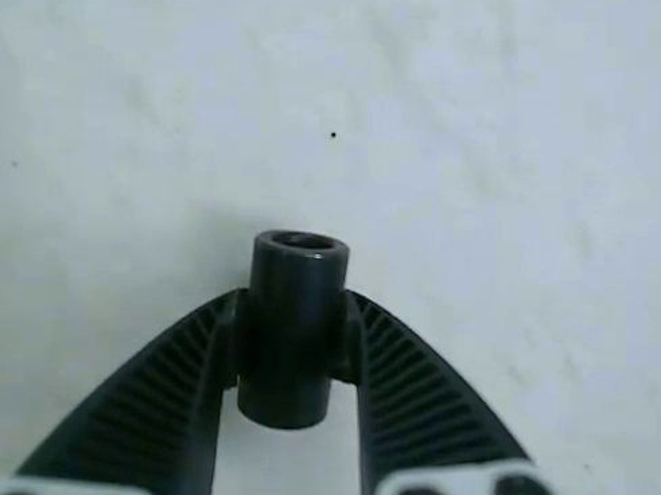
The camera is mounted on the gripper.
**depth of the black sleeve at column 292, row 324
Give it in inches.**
Around 4.5 inches.

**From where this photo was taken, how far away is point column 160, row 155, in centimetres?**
12.8 centimetres.

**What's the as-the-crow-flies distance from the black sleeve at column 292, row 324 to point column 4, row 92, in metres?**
Around 0.077 metres, point to point.

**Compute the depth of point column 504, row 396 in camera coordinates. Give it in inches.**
Looks like 5.5 inches.

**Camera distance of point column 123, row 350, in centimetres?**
Maybe 13.0 centimetres.

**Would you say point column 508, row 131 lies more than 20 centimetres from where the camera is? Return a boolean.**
false

